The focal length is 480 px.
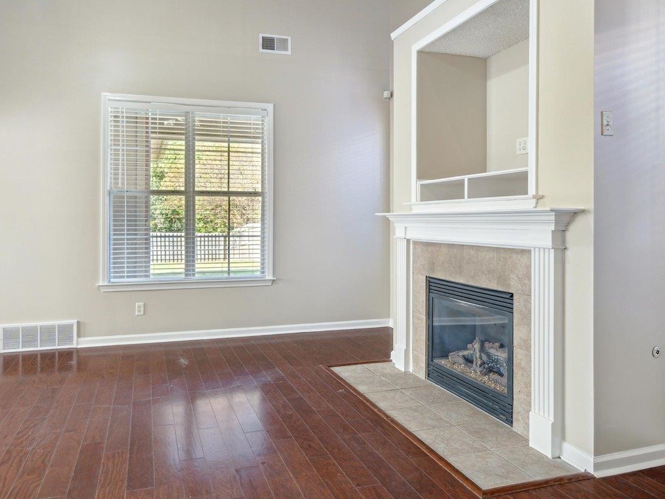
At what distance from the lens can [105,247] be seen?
4.32 m

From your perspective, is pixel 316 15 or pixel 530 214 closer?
pixel 530 214

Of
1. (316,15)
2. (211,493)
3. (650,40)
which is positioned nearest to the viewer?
(211,493)

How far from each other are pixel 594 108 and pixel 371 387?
7.28 feet

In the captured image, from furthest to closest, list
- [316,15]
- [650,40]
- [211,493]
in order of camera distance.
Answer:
[316,15] → [650,40] → [211,493]

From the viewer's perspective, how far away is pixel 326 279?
5211 millimetres

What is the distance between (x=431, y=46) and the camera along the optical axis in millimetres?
3537

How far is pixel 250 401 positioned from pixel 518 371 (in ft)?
5.40

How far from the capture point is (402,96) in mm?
3826

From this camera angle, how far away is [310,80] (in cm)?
502

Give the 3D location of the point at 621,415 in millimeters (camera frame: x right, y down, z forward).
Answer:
(1358, 782, 2471)

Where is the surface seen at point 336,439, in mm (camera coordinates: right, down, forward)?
(10, 1040, 2681)

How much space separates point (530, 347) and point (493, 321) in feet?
1.25

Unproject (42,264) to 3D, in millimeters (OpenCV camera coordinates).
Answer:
(-2684, 142, 4151)

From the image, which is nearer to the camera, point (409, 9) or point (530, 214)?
point (530, 214)

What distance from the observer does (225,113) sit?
469cm

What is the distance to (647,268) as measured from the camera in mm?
2507

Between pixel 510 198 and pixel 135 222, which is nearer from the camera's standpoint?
pixel 510 198

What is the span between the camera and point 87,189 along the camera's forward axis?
426 centimetres

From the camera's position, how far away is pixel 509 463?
2477 mm

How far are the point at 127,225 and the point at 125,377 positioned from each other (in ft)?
5.05

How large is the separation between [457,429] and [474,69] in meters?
2.61

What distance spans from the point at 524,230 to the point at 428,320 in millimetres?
1209
